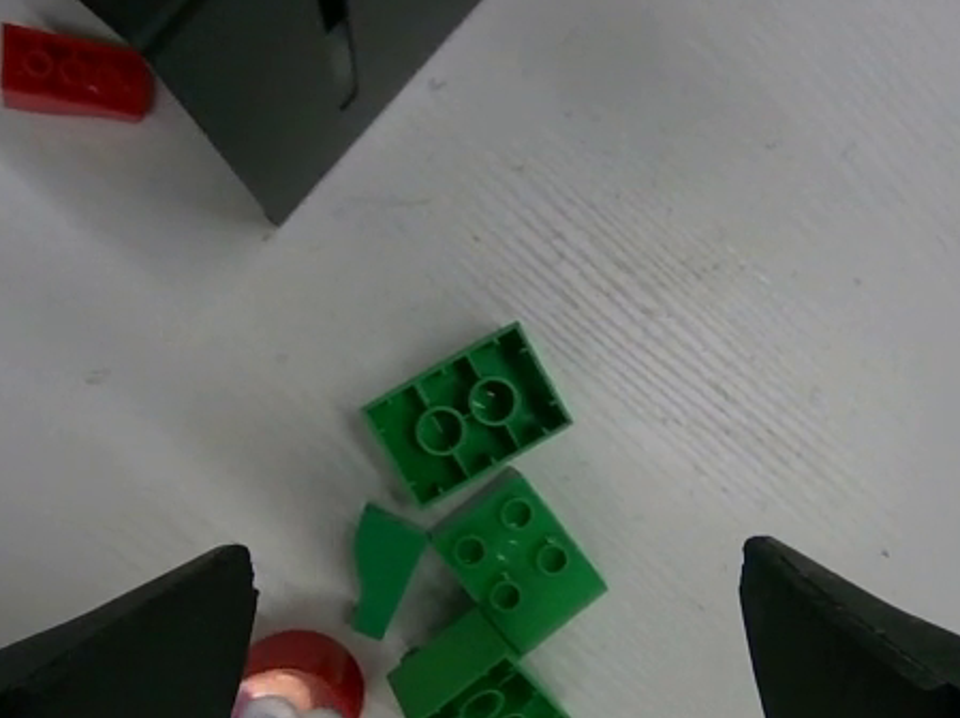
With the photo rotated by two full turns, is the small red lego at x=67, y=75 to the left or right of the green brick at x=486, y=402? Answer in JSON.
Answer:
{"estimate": "left"}
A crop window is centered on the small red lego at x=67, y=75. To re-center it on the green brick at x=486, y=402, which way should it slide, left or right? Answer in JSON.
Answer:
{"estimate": "right"}
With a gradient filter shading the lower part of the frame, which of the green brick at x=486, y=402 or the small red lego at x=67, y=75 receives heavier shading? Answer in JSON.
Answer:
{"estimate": "the green brick"}
